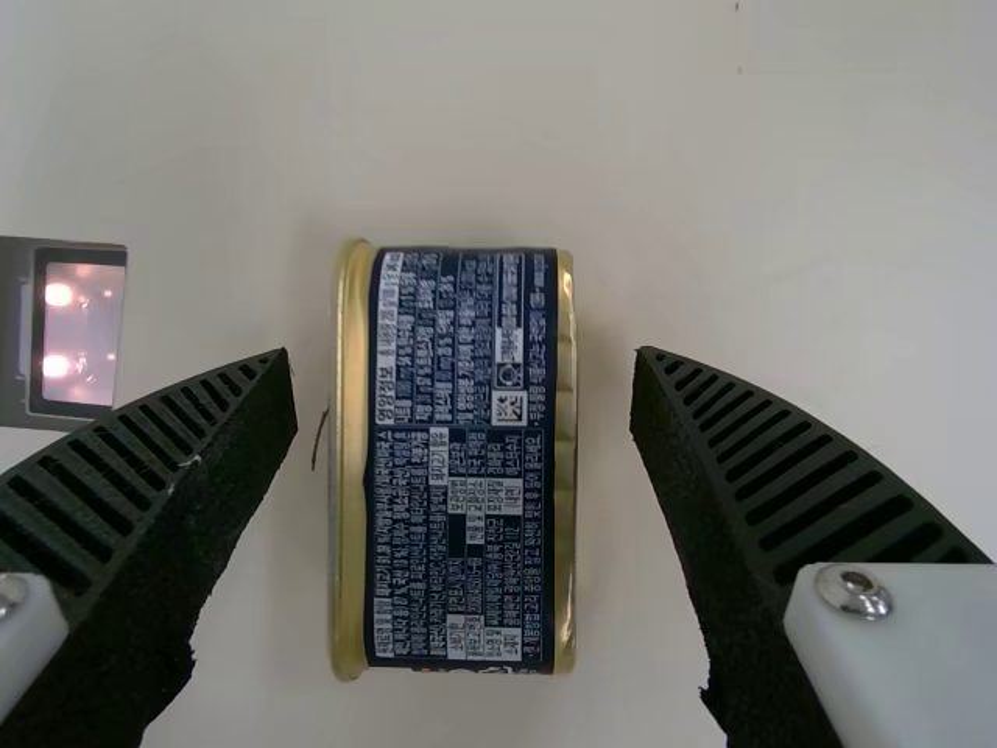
### Set the gripper width for the can: how wide is it?
In reality, the can is 5.3 cm wide.

### What length does the can have?
The real-world length of the can comes to approximately 9.3 cm.

